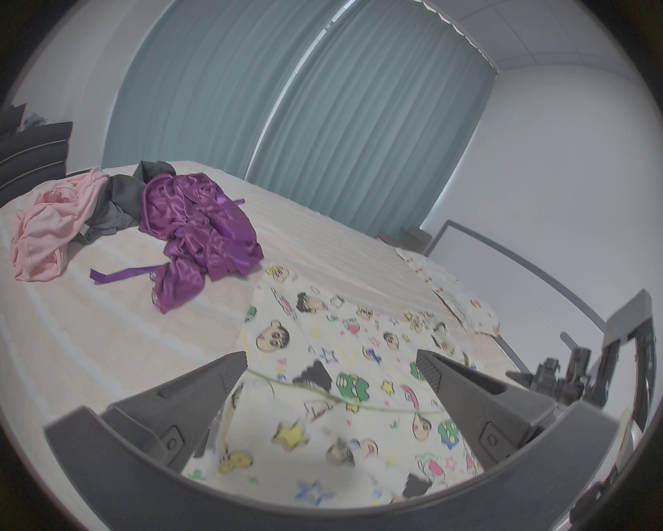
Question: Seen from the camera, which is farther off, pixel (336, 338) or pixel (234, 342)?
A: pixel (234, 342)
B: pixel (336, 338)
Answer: B

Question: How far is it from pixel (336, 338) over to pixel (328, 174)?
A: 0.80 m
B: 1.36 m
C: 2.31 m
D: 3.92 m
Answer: B

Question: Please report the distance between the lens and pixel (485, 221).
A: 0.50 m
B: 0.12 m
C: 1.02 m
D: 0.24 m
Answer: C

